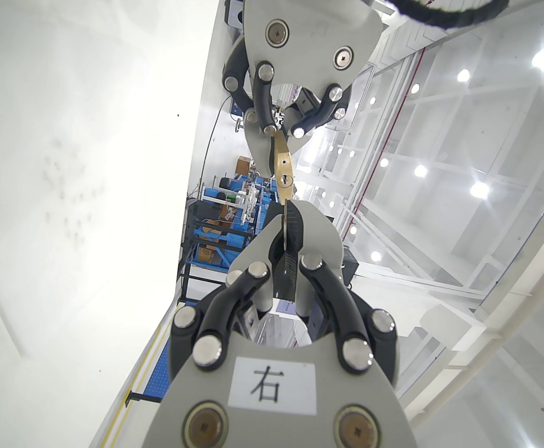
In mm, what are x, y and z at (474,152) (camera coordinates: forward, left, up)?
(3770, -3900, 1257)

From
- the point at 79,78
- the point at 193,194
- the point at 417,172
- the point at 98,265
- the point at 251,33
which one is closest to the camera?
the point at 251,33

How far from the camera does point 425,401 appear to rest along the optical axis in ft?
11.013

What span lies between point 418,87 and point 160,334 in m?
7.755

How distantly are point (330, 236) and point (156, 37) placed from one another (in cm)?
33.0

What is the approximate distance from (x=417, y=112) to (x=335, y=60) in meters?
6.538

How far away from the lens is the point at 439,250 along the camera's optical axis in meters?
4.159

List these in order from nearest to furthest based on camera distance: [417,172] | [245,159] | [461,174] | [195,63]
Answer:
[195,63], [461,174], [417,172], [245,159]

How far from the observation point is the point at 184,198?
513 mm

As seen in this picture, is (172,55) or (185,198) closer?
(172,55)

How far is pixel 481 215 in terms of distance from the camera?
11.981 ft

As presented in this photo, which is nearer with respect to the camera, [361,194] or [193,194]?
[193,194]

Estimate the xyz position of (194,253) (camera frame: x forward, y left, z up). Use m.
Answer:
(2.967, 1.181, -0.534)

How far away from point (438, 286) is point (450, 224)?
1.507 metres

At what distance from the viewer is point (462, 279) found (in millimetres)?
3604

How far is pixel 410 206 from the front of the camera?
492.2cm

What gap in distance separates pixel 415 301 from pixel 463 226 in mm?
1950

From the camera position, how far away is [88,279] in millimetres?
245

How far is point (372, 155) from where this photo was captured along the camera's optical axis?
6.102 metres

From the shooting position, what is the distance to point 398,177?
5.357 m

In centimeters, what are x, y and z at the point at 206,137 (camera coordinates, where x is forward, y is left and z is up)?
(275.4, 93.4, 109.5)

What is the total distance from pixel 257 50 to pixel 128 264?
371mm

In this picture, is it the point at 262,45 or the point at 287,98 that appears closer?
the point at 262,45
